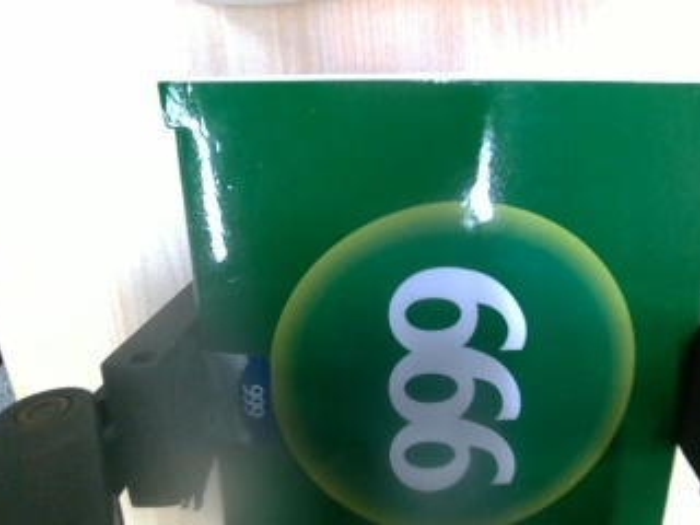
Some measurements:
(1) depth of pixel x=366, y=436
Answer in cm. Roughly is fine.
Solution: 8 cm.
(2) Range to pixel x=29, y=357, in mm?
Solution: 206 mm.
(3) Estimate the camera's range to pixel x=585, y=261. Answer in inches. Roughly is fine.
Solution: 3 in.
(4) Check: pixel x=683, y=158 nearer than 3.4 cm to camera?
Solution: No.
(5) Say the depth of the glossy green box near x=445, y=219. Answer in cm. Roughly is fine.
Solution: 7 cm.
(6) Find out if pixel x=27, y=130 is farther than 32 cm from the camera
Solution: No.
